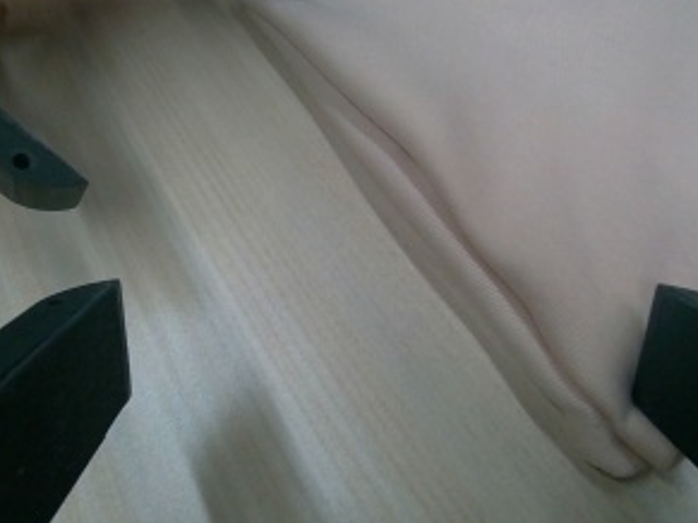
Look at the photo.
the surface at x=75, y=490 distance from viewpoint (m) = 0.108
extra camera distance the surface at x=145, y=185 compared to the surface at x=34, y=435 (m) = 0.084
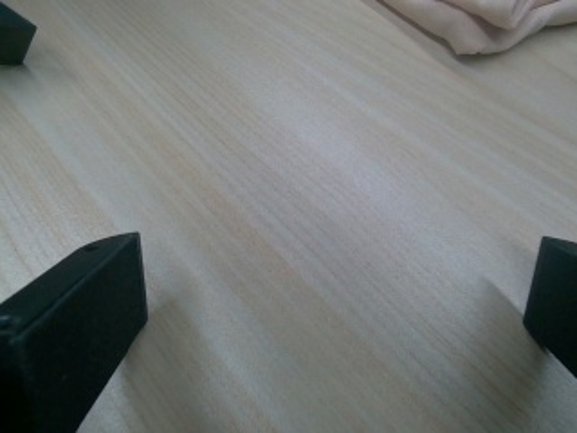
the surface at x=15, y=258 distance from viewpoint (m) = 0.104
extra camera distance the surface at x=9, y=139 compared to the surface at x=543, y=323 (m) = 0.042
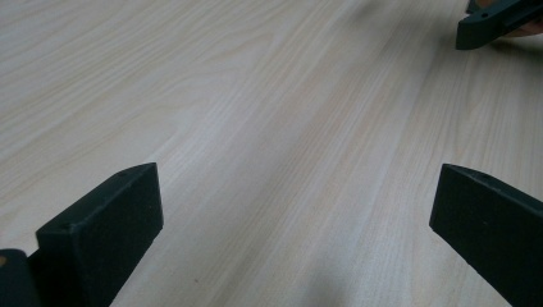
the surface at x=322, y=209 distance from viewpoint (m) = 0.155
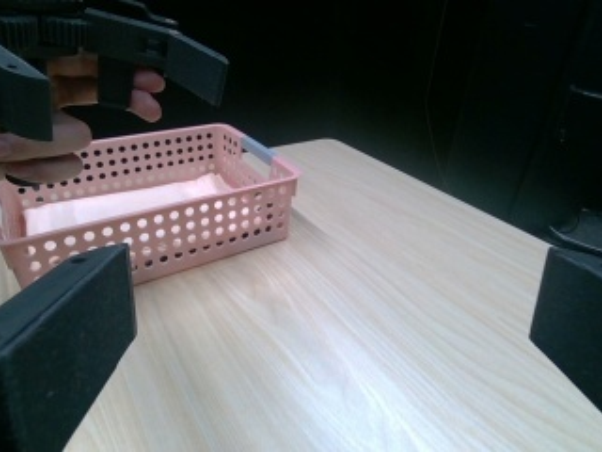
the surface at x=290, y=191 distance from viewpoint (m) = 0.450
